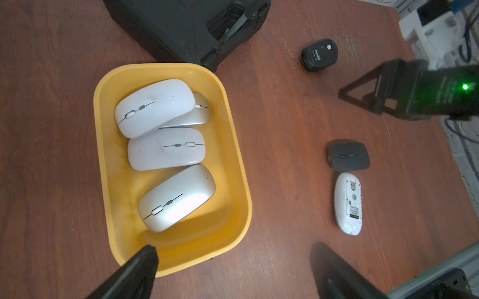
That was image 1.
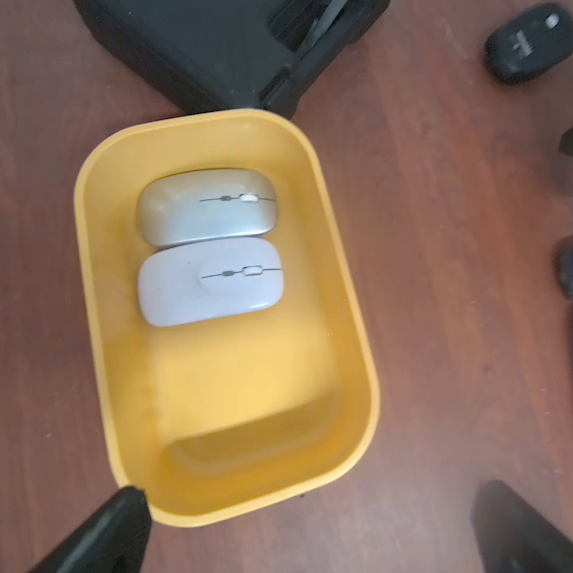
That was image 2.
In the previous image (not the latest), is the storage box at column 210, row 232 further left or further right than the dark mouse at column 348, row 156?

Left

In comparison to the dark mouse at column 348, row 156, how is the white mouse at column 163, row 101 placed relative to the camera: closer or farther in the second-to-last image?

Closer

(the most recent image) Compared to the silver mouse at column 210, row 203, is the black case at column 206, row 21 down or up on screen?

Up

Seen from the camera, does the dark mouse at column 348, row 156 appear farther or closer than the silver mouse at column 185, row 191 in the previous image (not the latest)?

Farther

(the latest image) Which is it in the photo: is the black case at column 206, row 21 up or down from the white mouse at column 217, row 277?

Up

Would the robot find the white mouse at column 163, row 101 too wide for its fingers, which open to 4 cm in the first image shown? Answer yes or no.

Yes

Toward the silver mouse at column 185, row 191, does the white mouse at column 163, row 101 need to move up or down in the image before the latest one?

Down

